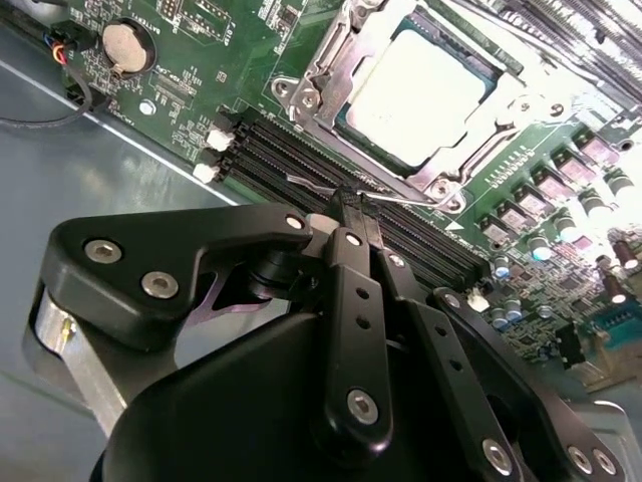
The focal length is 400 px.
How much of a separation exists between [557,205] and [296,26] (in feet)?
0.440

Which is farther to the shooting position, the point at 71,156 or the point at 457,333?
the point at 71,156

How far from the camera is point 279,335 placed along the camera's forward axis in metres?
0.079

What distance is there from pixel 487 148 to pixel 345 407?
0.442 feet

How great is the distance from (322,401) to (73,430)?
0.096m

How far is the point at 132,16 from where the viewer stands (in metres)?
0.165

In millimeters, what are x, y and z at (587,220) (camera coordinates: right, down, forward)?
(118, -8, 173)

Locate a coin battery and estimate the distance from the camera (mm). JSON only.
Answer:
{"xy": [125, 45], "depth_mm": 167}

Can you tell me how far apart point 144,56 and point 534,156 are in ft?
0.555

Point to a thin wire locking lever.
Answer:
(306, 184)

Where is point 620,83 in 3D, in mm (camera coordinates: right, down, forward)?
(107, -55, 140)

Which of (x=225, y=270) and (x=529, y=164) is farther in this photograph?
(x=529, y=164)

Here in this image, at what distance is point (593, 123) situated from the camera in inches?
5.93

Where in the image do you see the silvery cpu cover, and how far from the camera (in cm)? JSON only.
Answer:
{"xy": [327, 63], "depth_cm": 15.4}

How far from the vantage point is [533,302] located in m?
0.212

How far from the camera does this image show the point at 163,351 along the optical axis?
7.3 cm

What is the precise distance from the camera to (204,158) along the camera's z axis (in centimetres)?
17.9

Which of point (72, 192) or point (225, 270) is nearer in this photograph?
point (225, 270)

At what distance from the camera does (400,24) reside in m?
0.140

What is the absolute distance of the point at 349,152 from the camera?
0.179 meters
